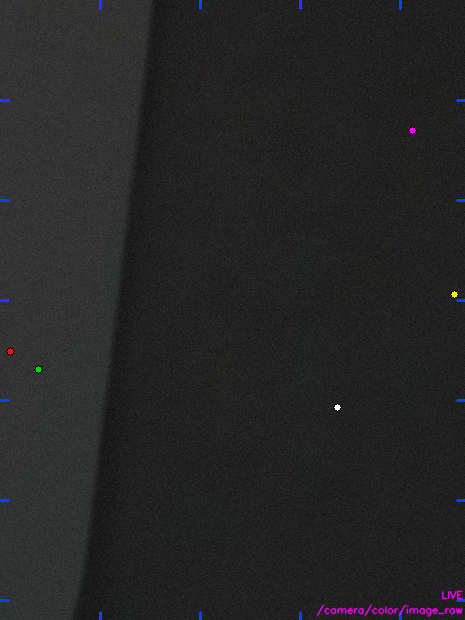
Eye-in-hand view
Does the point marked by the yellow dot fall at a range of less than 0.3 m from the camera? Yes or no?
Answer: no
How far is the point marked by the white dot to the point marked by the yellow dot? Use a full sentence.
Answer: In the real scene, the point marked by the white dot and the point marked by the yellow dot are separated by 0.066 m, point to point.
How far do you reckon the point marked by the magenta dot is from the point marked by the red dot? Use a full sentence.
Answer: The Euclidean distance from the point marked by the magenta dot to the point marked by the red dot measures 0.190 m.
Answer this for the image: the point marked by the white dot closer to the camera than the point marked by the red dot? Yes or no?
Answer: no
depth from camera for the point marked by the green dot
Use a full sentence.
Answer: Seen from the camera, the point marked by the green dot lies at a depth of 0.515 m.
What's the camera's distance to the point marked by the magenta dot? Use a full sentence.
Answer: The estimated depth of the point marked by the magenta dot from the camera is 0.576 m.
